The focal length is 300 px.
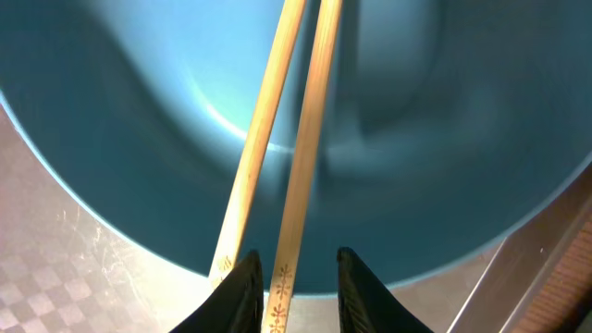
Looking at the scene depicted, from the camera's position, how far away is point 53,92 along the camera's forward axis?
0.104 metres

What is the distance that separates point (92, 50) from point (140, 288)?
0.400 feet

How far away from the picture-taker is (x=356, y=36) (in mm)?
130

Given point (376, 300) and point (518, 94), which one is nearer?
point (376, 300)

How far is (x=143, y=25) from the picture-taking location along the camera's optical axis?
0.128 m

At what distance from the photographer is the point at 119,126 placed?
122 mm

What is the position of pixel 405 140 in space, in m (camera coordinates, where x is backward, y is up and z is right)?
(-0.137, 0.011, 0.051)

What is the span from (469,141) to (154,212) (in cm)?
12.9

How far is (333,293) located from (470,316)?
10.4cm

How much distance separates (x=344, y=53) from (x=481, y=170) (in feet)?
0.241

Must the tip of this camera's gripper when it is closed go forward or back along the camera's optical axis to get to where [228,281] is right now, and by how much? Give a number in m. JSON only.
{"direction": "back", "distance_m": 0.023}

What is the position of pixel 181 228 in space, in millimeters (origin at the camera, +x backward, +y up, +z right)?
(-118, -25, -44)

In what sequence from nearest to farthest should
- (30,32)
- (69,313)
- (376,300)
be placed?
1. (376,300)
2. (30,32)
3. (69,313)

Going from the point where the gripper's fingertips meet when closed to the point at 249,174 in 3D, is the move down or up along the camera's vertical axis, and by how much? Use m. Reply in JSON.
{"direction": "up", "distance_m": 0.032}

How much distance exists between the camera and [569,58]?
99 millimetres

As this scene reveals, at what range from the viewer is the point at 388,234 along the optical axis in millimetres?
119

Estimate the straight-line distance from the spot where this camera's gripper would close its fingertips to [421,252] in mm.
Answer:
48

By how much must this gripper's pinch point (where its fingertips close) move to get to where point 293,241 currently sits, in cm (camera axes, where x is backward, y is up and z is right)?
(-0.1, 1.0, 0.0)

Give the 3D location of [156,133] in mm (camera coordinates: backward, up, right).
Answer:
(-133, 14, -61)

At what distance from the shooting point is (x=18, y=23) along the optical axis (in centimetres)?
9.7

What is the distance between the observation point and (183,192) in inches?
5.05

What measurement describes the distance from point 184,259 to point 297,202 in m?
0.049

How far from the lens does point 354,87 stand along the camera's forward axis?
135 millimetres

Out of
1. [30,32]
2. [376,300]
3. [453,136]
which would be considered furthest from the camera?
[453,136]

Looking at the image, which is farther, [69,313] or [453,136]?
[69,313]

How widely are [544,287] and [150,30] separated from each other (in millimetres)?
230

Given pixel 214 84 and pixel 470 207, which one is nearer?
pixel 470 207
